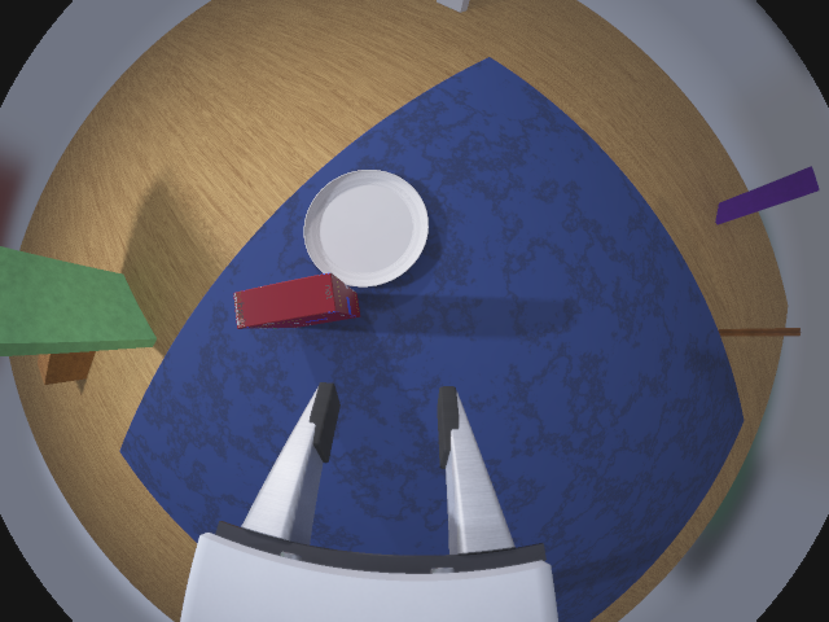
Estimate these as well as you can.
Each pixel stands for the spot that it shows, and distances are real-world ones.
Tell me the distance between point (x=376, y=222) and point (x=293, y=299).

20.4 cm.

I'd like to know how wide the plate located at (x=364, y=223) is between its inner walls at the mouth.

17.0 cm.

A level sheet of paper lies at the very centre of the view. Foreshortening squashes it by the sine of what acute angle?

85 deg.

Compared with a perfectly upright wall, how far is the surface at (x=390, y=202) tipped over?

90 deg.

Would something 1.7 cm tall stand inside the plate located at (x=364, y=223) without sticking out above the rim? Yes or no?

No.

